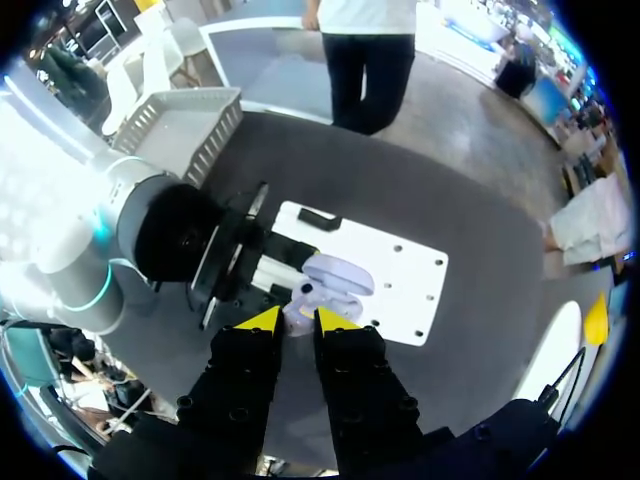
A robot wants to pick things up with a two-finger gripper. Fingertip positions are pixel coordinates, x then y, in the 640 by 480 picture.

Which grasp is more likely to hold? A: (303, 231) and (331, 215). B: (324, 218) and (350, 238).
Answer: A

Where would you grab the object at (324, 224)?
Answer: [[315, 235], [323, 211]]

